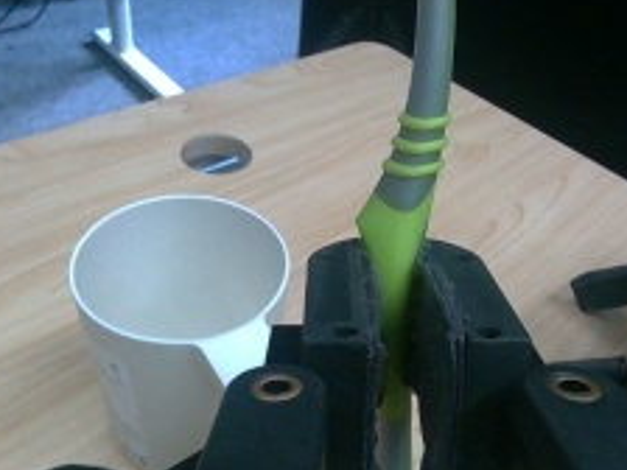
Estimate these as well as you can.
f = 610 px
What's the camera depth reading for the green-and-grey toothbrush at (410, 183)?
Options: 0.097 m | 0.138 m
0.097 m
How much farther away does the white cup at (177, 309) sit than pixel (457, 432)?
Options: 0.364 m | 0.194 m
0.194 m
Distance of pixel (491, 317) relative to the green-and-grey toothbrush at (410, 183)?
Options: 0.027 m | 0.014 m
0.027 m
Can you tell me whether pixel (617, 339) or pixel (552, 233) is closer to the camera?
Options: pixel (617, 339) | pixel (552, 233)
pixel (617, 339)
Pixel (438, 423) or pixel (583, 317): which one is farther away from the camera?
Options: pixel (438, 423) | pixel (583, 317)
pixel (583, 317)
